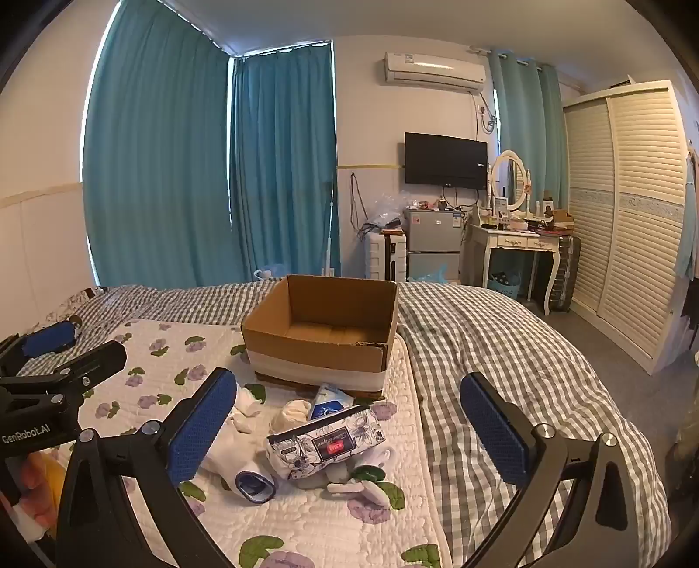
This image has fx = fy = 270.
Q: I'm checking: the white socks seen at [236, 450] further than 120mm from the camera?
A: yes
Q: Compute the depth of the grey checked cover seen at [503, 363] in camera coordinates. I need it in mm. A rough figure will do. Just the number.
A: 405
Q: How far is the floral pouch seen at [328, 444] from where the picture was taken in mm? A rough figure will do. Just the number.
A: 233
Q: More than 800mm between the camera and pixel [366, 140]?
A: yes
